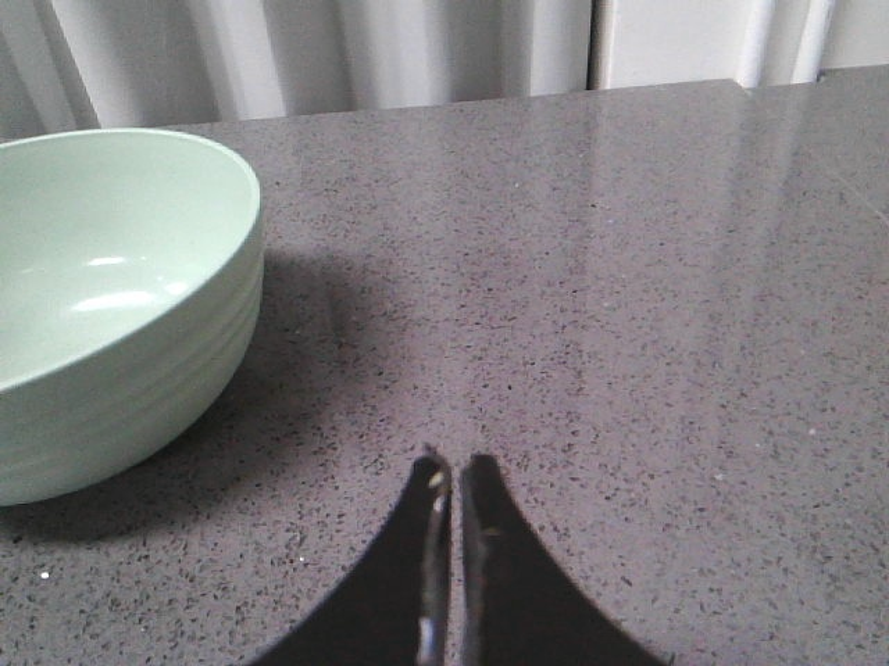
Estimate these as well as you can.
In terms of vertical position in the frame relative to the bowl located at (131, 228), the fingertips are further down.
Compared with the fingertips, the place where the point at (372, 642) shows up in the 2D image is lower.
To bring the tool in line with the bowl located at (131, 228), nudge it left.
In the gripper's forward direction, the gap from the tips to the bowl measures 252 mm.
